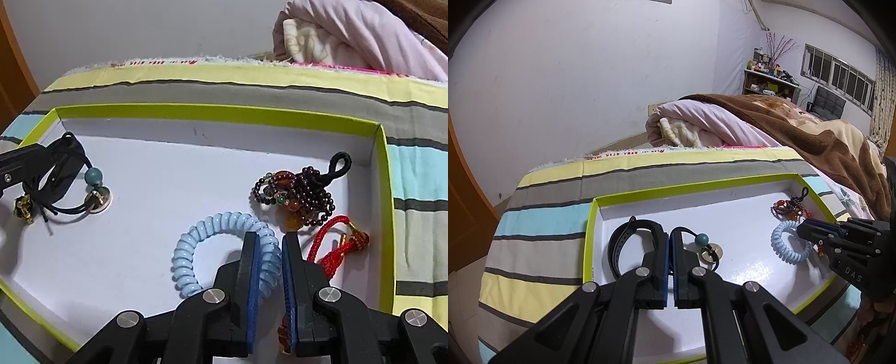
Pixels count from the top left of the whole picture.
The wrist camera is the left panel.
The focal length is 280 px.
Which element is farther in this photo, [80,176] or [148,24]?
[148,24]

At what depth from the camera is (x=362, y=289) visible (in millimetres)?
110

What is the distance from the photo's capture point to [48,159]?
0.609 ft

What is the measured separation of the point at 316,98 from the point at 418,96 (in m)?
0.093

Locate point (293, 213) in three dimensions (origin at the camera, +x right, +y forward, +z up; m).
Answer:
(0.035, 0.138, -0.016)

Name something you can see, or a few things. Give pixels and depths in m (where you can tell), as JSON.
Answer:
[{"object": "red cord charm", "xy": [334, 243]}, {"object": "light-blue coil hair tie", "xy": [202, 238]}, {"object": "dark-red bead bracelet", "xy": [302, 191]}, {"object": "teal bead", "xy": [93, 176], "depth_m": 0.180}]

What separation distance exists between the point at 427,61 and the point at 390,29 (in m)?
0.082

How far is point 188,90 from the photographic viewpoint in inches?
9.89

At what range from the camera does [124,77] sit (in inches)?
11.94

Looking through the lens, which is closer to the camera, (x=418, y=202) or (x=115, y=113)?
(x=418, y=202)

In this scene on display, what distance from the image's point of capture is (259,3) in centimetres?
100.0

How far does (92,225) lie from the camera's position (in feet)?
0.554

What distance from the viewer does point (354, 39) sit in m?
0.359

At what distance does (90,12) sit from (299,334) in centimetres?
126.5

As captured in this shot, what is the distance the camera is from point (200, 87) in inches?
9.87

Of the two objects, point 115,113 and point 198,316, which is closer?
point 198,316

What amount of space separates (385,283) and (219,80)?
0.222 meters

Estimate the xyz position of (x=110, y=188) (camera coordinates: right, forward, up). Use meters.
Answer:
(-0.082, 0.187, -0.005)
